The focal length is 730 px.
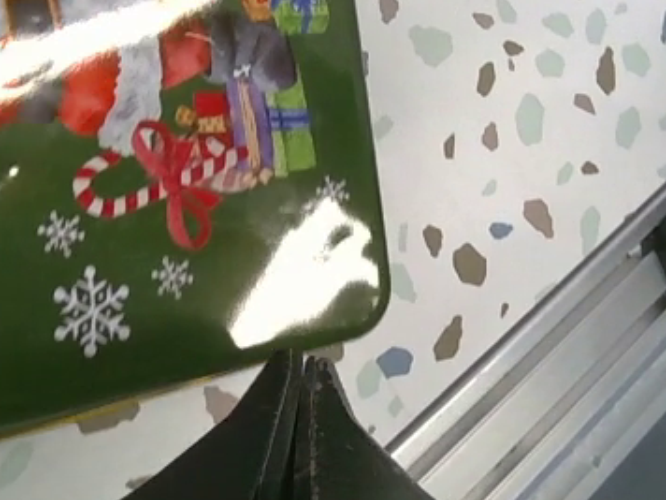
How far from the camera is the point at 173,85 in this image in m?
0.164

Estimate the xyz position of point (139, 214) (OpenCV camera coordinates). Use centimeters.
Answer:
(-4.2, -0.8, 16.1)

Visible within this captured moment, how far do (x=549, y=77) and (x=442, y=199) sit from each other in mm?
75

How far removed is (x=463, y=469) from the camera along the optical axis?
293mm

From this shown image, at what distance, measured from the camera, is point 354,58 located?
186mm

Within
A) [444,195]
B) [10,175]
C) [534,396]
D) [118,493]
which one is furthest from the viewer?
[534,396]

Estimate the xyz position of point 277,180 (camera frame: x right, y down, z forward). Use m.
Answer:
(-0.013, -0.017, 0.175)

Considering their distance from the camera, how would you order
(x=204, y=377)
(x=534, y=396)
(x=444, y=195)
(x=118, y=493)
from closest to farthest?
(x=204, y=377) < (x=118, y=493) < (x=444, y=195) < (x=534, y=396)

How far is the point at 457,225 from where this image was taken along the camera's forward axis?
287 mm

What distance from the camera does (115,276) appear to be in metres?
0.159

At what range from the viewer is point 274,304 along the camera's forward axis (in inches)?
6.92

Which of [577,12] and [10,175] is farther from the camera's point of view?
[577,12]

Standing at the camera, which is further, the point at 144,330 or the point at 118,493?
the point at 118,493

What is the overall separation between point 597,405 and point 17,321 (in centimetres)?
25.9

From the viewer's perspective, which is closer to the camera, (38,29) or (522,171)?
(38,29)

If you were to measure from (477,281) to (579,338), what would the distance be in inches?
2.44

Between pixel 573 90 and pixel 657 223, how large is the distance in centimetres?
7.9

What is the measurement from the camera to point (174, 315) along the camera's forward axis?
165 mm

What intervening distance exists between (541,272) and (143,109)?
0.201 m

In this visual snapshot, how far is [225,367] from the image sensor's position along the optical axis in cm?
17.2

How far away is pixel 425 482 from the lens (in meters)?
0.285

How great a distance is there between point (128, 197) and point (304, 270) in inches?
1.79

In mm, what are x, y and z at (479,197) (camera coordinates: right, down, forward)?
(59, -21, 291)
